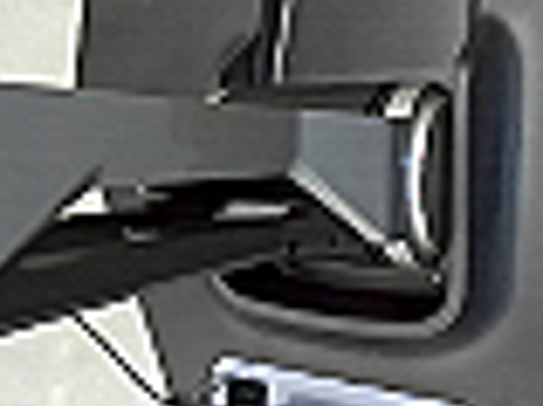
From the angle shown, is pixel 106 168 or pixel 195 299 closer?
pixel 106 168

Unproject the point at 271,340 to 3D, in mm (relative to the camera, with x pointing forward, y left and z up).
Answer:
(510, -2, -109)

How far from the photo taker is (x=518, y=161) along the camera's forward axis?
1.261 feet

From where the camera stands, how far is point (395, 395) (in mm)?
436

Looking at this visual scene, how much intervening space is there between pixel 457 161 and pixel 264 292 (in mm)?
198

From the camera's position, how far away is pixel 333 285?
0.510 meters

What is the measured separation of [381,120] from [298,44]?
230 millimetres

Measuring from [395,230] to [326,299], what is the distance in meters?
0.142

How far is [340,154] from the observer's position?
0.321m

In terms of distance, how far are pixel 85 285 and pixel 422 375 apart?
26.9 centimetres

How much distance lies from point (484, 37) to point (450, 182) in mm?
109

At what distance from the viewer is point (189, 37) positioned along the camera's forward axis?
57.8cm

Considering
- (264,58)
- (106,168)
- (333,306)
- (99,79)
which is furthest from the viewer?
(99,79)

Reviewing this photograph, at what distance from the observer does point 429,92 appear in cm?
37.0

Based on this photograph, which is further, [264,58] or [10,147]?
[264,58]

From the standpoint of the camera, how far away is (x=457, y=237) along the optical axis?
0.380 metres

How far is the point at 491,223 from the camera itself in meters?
0.392

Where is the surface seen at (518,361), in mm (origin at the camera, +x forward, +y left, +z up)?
(385, -158, -103)

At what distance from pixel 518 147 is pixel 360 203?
0.130 metres

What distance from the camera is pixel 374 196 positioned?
13.28 inches

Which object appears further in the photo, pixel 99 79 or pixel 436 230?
pixel 99 79

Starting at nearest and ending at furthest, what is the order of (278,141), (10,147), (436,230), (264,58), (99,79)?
(10,147), (278,141), (436,230), (264,58), (99,79)

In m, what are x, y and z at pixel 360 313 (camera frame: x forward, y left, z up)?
(0.439, -0.064, -0.078)
